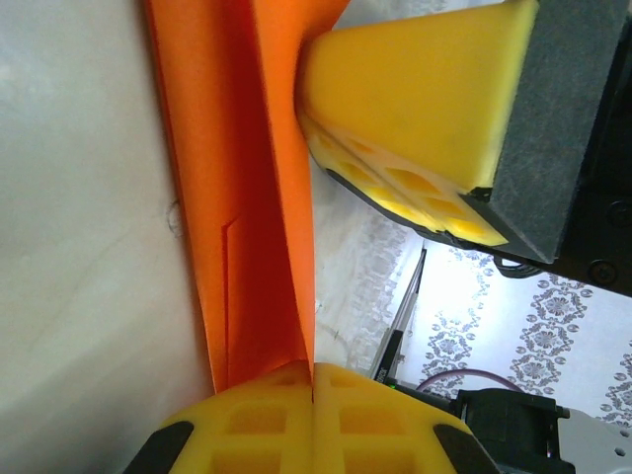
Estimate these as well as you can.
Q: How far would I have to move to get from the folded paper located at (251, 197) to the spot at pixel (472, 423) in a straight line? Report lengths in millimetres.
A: 320
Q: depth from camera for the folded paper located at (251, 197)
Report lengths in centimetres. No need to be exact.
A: 7
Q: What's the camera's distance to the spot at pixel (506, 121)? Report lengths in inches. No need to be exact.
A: 3
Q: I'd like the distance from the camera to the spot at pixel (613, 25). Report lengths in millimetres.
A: 77
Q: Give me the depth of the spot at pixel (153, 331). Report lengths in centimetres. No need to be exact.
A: 6
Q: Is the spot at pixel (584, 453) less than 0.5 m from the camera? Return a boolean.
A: True
